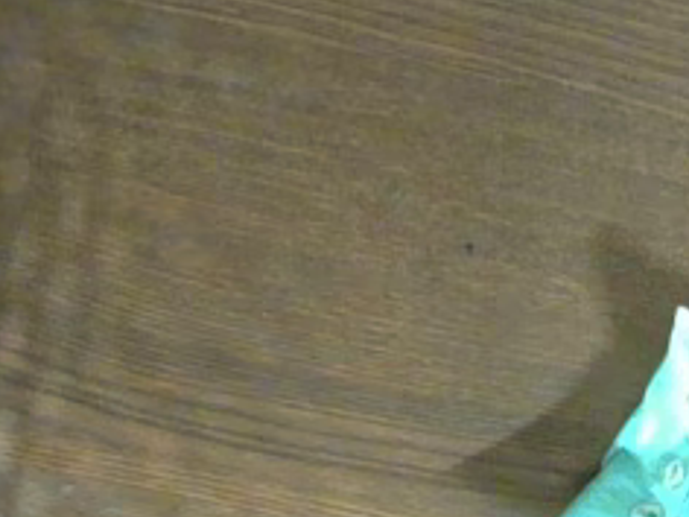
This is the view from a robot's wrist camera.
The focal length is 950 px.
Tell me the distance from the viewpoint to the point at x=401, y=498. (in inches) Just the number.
14.7

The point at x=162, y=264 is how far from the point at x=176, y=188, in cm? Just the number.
3.0

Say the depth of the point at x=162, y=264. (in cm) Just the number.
37.8

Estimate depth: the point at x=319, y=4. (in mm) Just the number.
381

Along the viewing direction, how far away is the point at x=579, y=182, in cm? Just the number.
37.7

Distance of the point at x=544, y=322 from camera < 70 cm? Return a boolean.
true

